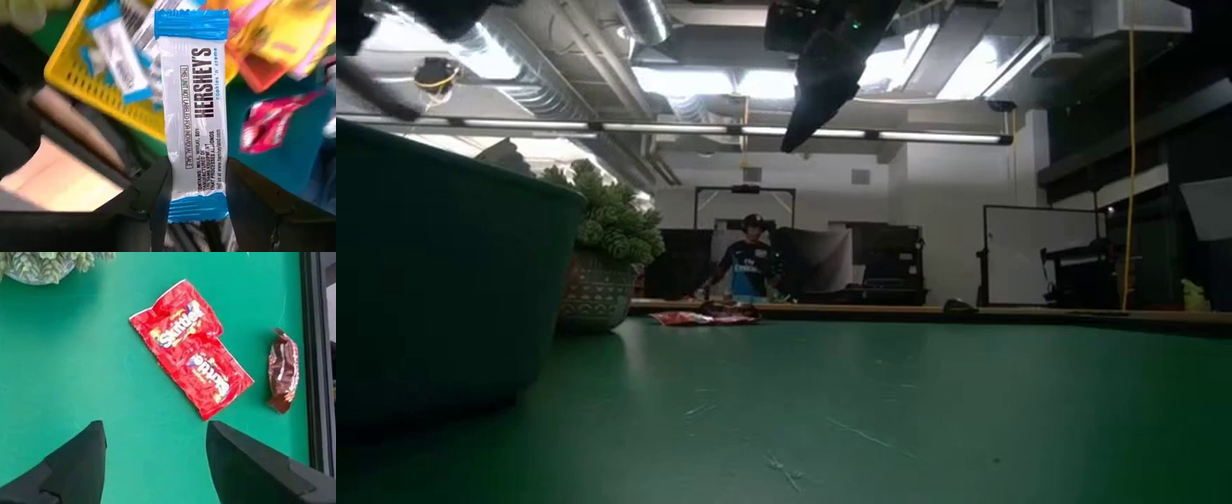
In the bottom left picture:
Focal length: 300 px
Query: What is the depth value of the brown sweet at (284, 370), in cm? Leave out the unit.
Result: 32.1
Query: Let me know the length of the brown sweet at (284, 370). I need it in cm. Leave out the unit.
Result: 9.0
